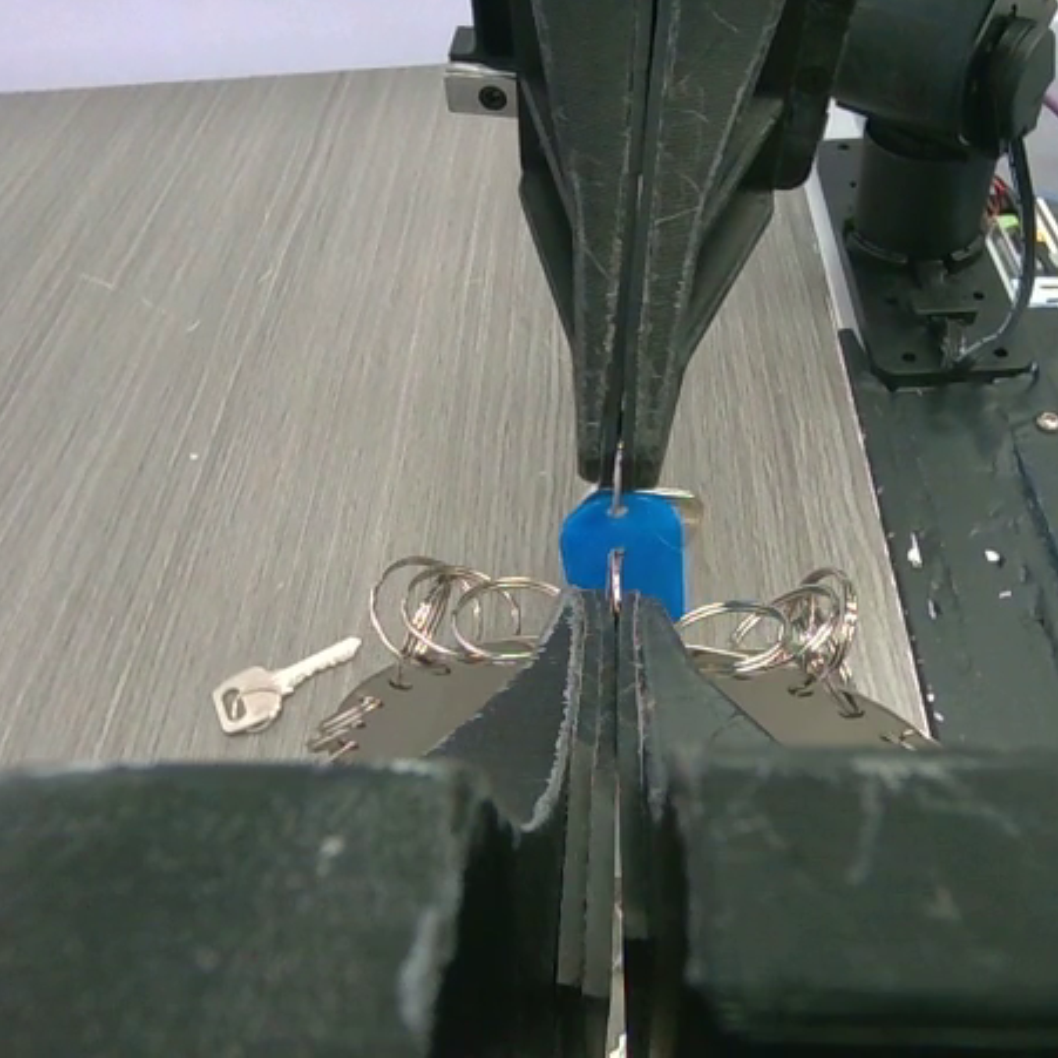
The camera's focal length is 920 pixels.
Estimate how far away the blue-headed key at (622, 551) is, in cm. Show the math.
Physical size ≈ 2.1 cm
Opposite edges: (558, 547), (685, 555)
Size in the image = √((685 − 558)² + (555 − 547)²) = 127 px
Distance = focal length × physical size / size in the image = 920 × 2.1 / 127 = 15.2 cm
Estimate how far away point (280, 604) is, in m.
0.34
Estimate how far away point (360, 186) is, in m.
0.54
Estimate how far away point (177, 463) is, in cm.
39.6
